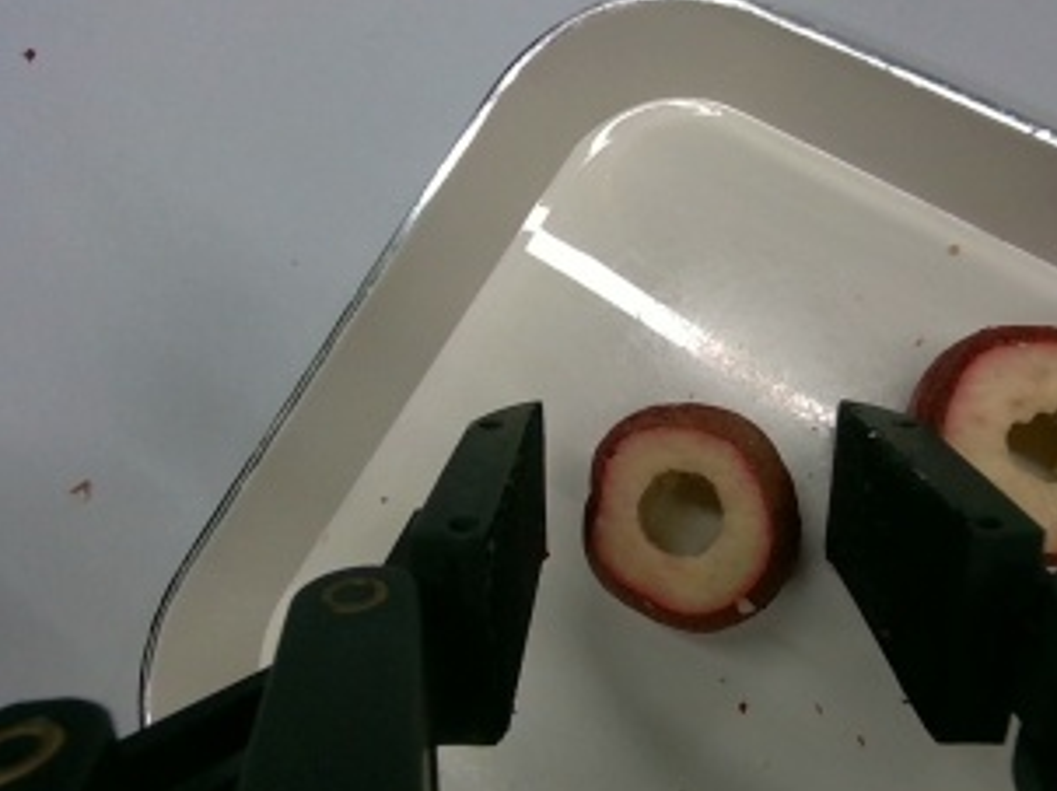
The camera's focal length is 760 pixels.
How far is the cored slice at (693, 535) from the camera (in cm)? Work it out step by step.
Physical span ~ 2.8 cm
Edge pixels: (693, 404), (693, 628)
Span in the image = 628 - 404 = 224 px
Distance from the camera = focal length * physical span / span in the image = 760 * 2.8 / 224 = 9.5 cm
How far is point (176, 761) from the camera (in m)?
0.061
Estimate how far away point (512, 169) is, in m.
0.126
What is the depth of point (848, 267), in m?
0.117
